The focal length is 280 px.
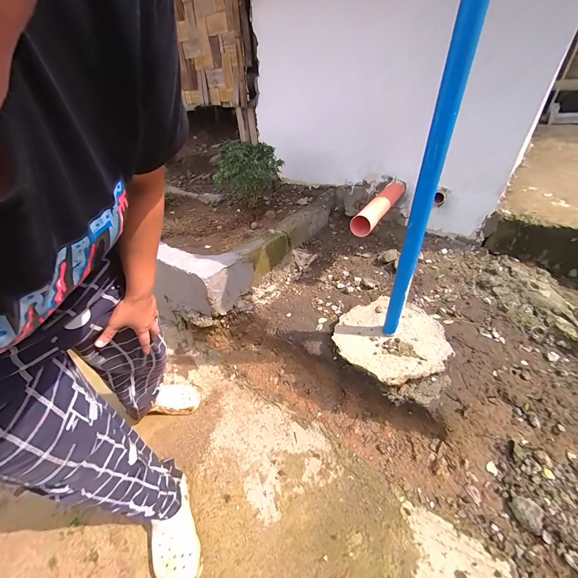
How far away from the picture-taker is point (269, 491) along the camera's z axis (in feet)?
2.64

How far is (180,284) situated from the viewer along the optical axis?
1145mm

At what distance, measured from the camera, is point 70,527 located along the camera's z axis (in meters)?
0.76

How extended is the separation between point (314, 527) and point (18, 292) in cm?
86.4

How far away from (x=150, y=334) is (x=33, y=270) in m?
0.42

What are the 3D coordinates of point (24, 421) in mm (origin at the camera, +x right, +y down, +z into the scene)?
(-386, 194, 403)

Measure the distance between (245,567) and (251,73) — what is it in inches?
78.92

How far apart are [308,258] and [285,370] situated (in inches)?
23.24

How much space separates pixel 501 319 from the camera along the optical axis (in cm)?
105.4

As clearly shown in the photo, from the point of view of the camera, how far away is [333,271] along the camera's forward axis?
135.2cm

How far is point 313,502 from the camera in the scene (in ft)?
2.55

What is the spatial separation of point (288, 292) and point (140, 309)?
2.532 ft

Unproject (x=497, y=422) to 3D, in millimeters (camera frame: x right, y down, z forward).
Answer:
(629, 401, 831)

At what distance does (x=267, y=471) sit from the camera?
2.776ft

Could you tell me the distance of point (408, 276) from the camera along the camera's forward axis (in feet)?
2.61

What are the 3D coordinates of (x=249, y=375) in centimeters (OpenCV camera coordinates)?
(-16.0, 34.7, 110.8)

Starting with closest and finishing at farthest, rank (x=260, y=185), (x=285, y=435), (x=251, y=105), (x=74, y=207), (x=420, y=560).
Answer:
(x=74, y=207)
(x=420, y=560)
(x=285, y=435)
(x=260, y=185)
(x=251, y=105)

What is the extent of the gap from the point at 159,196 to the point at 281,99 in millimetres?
1395

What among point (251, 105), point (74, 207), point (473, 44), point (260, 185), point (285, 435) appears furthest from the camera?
point (251, 105)

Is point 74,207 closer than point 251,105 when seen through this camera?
Yes

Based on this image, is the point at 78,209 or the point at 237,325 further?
the point at 237,325

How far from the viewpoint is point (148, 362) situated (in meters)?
0.70
